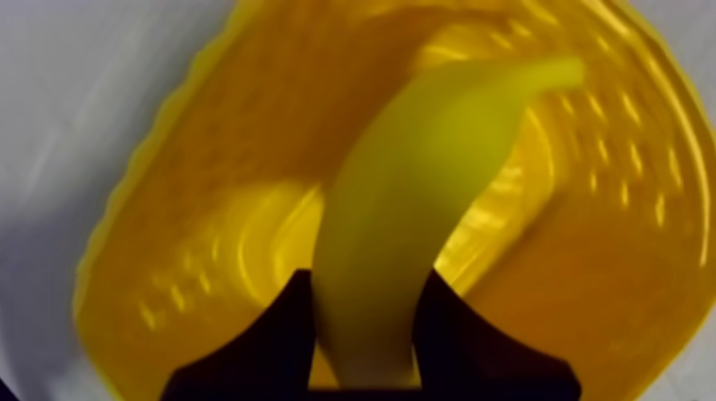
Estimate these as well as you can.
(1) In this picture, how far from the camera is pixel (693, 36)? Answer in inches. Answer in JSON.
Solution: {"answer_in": 7.1}
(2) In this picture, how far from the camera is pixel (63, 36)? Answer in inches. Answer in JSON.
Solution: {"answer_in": 8.5}
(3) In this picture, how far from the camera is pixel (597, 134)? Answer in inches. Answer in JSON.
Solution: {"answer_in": 6.5}
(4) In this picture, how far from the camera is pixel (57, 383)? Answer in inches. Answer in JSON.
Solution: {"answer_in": 10.9}
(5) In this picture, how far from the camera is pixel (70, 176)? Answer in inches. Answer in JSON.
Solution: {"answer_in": 9.3}
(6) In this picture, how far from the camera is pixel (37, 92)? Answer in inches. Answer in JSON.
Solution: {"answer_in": 8.9}
